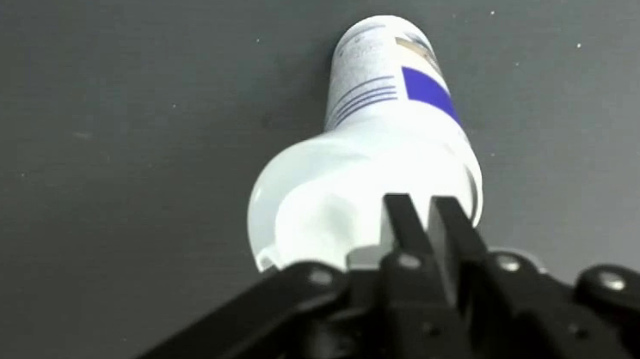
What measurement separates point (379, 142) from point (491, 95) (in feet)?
0.759

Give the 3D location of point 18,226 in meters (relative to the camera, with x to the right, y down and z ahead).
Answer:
(-0.209, 0.032, 0.435)

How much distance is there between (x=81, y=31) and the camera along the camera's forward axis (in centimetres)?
37.4

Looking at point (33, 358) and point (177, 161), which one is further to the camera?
point (33, 358)

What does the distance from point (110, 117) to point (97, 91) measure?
0.018 m

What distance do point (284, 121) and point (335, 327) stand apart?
28.9 centimetres

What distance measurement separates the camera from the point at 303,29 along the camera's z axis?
1.229 ft

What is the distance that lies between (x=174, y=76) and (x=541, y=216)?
261 millimetres

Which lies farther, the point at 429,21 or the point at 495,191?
the point at 495,191

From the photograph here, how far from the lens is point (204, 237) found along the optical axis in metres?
0.440

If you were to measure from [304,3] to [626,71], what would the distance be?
0.658 feet

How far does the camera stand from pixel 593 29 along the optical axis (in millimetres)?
376

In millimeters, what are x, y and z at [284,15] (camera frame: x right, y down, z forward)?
(-21, -98, 371)

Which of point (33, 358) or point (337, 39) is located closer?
point (337, 39)

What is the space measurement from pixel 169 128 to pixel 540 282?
31.7 centimetres

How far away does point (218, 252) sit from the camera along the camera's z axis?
1.459 feet

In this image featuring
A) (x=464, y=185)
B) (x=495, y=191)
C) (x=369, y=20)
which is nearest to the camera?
(x=464, y=185)

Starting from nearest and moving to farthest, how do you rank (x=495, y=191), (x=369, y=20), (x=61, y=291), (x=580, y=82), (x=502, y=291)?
1. (x=502, y=291)
2. (x=369, y=20)
3. (x=580, y=82)
4. (x=495, y=191)
5. (x=61, y=291)

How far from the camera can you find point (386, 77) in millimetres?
251

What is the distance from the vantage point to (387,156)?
18.1 cm

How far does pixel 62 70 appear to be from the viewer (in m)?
0.385

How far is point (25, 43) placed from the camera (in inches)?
14.86

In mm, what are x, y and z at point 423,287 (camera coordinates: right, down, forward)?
(19, 20, 118)
